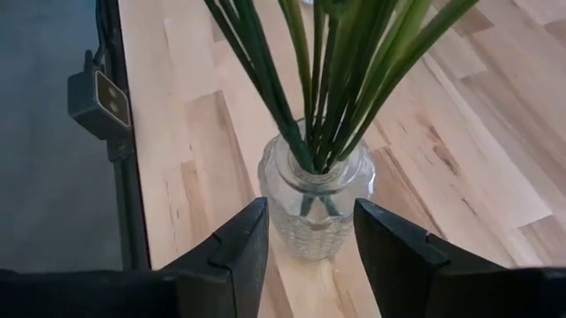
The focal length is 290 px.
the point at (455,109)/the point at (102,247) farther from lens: the point at (102,247)
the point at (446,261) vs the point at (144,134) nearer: the point at (446,261)
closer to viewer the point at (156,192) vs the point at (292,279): the point at (292,279)
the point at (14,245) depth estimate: 1084 millimetres
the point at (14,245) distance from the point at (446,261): 1521 millimetres
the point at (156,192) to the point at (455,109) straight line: 289 millimetres
